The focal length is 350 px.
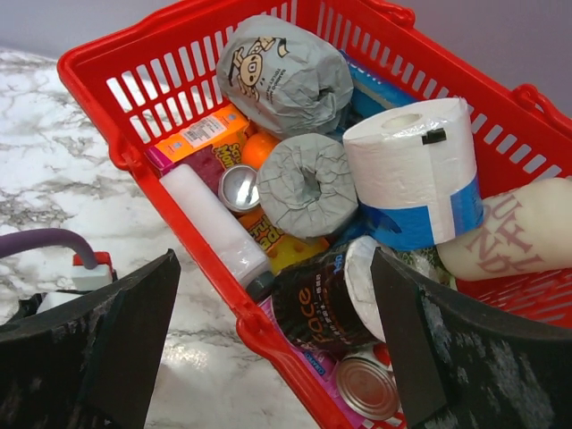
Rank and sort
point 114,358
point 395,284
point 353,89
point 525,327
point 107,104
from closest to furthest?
point 525,327 < point 114,358 < point 395,284 < point 107,104 < point 353,89

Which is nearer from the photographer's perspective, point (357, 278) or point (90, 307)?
point (90, 307)

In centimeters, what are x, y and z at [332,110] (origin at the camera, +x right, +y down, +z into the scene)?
(4.8, -11.6, 38.5)

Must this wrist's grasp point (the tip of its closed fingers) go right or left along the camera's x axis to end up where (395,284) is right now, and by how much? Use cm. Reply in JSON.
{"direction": "right", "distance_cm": 4.2}

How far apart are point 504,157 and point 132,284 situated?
36.2cm

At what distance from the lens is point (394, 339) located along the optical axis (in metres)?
0.120

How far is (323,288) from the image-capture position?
30.8cm

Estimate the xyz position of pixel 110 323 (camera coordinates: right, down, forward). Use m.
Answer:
(-0.047, 0.028, 0.092)

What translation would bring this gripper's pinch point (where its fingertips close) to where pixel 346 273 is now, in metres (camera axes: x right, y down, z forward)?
(0.055, 0.028, 0.145)

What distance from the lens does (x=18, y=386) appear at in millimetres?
61

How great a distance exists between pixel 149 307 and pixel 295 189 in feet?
0.820

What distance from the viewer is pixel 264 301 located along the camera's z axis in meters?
0.376

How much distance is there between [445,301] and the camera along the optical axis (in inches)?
3.57

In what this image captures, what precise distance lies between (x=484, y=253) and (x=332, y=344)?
6.34 inches

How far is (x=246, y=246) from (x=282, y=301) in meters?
0.067

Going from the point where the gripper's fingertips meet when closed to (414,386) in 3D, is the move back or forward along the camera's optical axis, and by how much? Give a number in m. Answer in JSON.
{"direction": "back", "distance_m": 0.046}

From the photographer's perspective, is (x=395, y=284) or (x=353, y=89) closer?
(x=395, y=284)

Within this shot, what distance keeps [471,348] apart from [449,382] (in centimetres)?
1.6

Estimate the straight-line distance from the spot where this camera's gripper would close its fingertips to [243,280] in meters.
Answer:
0.216

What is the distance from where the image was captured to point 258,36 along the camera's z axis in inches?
14.79

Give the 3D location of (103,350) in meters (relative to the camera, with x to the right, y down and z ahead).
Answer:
(-0.047, 0.034, 0.088)

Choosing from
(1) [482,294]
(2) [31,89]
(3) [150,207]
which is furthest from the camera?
(2) [31,89]

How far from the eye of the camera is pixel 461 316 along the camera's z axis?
0.079m

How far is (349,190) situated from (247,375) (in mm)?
249

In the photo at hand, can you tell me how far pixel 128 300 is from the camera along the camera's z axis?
10.3cm

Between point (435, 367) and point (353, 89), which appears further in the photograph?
point (353, 89)

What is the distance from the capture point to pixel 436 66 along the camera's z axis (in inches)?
14.02
